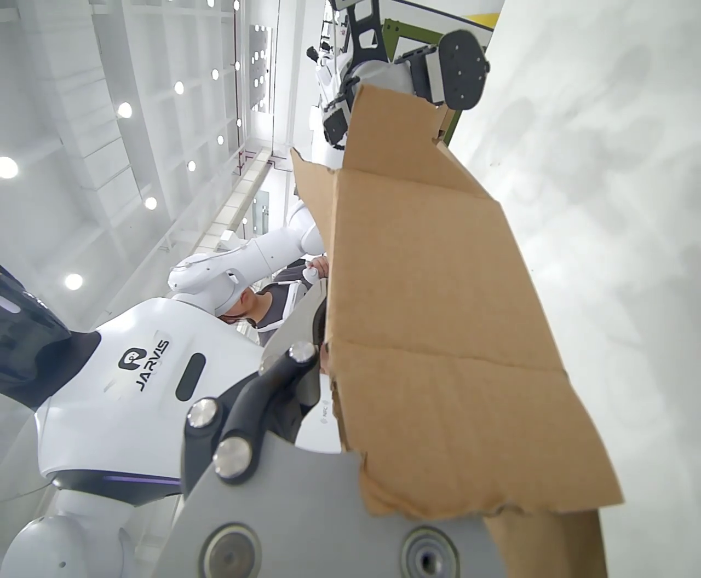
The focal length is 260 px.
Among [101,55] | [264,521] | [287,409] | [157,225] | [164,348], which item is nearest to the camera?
[264,521]

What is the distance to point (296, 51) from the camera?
17.632 feet

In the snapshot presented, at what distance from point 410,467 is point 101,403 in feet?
1.36

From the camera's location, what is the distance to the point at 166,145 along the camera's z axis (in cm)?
450.1

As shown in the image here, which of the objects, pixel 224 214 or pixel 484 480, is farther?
pixel 224 214

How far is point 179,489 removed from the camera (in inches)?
13.01

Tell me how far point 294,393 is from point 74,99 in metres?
5.25

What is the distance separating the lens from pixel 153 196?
4572 mm

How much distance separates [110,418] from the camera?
0.29 m

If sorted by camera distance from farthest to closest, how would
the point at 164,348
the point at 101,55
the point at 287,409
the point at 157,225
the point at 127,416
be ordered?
the point at 157,225 > the point at 101,55 > the point at 164,348 > the point at 127,416 > the point at 287,409

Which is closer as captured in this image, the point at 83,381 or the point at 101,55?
the point at 83,381

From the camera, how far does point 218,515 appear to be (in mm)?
48

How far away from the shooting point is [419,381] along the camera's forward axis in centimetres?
6.3

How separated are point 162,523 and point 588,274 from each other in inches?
235.47

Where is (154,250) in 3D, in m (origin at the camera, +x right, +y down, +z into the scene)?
(-3.430, -0.415, 4.528)

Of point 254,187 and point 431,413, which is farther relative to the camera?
point 254,187

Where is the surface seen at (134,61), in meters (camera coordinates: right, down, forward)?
(-3.141, -3.170, 3.531)

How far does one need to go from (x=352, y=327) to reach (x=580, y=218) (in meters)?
0.35

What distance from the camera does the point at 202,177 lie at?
566.2cm

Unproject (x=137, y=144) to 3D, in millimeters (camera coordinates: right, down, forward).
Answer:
(-3444, -2142, 4089)

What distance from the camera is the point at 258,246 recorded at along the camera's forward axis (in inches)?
21.08

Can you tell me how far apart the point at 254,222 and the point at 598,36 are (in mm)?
6704

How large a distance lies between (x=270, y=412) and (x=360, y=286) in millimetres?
42
